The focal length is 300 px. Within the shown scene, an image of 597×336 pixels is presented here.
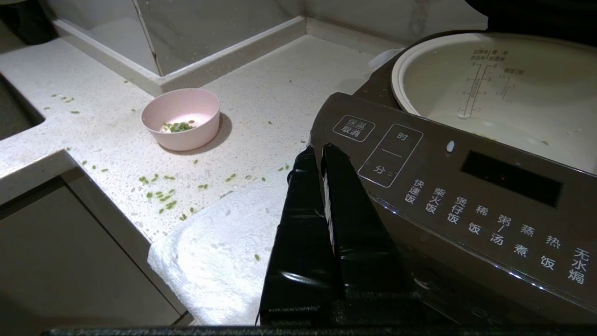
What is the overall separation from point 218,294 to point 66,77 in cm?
60.7

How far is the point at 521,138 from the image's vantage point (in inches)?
14.27

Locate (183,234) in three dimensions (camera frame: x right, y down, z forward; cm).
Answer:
(-13.5, 7.3, 35.0)

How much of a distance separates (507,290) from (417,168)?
2.62 inches

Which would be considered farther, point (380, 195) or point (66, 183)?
point (66, 183)

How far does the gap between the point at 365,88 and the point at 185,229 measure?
25.5 centimetres

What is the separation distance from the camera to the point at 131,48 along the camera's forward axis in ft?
1.790

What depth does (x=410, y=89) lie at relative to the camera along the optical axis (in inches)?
12.03

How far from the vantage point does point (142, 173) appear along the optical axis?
0.428 m

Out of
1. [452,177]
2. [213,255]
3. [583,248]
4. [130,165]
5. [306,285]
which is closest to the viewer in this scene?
[306,285]

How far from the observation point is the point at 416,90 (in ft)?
1.057

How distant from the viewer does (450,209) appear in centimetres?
14.1

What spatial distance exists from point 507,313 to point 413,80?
239 millimetres

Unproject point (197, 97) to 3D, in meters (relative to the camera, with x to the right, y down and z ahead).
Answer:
(-0.169, -0.123, 0.500)

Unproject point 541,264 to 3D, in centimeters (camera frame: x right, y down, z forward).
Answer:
(9.7, 3.8, 12.1)

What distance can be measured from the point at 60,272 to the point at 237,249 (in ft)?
1.588

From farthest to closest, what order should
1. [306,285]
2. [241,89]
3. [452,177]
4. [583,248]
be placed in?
1. [241,89]
2. [452,177]
3. [583,248]
4. [306,285]

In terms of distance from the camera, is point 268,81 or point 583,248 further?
point 268,81

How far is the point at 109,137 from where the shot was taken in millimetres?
485

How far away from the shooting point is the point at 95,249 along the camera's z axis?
623 millimetres

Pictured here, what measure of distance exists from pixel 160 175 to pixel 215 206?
0.361ft

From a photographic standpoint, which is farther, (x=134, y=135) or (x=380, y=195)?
(x=134, y=135)

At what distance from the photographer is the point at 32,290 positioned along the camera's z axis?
1.843 feet
